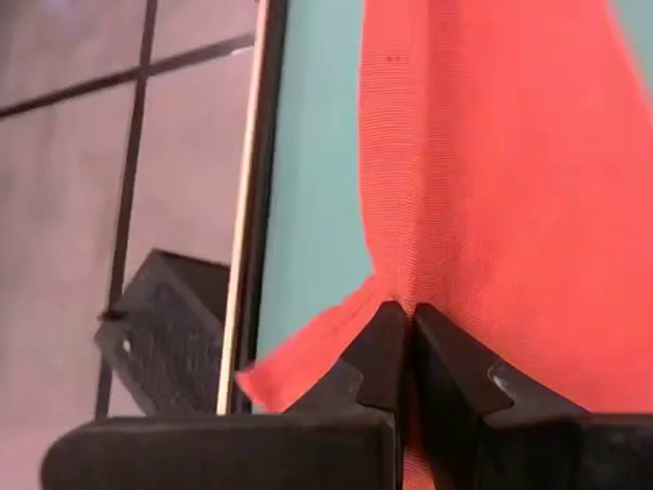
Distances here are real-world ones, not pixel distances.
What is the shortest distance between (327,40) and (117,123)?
196.5cm

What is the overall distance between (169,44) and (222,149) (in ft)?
2.200

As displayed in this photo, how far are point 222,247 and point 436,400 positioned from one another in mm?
1678

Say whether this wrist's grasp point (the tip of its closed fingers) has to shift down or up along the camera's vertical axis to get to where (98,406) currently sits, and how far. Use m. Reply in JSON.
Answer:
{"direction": "down", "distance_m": 0.642}

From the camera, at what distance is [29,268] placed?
2272 millimetres

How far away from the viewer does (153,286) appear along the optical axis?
942mm

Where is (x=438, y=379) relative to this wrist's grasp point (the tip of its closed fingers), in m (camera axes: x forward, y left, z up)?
(-0.032, 0.000, -0.004)

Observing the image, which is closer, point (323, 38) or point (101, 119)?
point (323, 38)

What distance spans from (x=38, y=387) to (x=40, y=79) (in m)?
1.632

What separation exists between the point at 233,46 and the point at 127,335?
1.378 metres

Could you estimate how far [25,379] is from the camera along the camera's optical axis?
2.132 metres

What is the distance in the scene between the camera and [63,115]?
7.825 feet

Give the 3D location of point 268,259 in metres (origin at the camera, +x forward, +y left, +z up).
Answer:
(0.467, 0.059, -0.015)

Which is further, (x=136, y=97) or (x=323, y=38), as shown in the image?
(x=136, y=97)

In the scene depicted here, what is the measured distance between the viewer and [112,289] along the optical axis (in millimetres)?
1961

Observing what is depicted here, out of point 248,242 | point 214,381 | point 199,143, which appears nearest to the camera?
point 248,242

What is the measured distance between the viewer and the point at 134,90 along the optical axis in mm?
2141

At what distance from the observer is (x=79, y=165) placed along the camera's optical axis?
223.4cm

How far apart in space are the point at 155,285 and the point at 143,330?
9.4cm

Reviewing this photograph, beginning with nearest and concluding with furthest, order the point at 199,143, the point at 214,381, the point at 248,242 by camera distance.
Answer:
the point at 248,242 < the point at 214,381 < the point at 199,143

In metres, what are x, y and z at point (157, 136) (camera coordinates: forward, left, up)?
(1.999, 0.735, 0.473)

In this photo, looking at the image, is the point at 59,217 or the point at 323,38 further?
the point at 59,217

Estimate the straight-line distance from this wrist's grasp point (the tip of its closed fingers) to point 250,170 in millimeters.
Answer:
400

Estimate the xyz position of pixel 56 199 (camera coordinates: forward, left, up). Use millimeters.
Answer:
(2274, 1316, 223)

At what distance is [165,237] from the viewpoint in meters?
1.864

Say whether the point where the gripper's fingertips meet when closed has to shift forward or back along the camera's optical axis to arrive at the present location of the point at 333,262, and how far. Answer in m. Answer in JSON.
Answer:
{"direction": "forward", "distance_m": 0.319}

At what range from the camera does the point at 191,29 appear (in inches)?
79.18
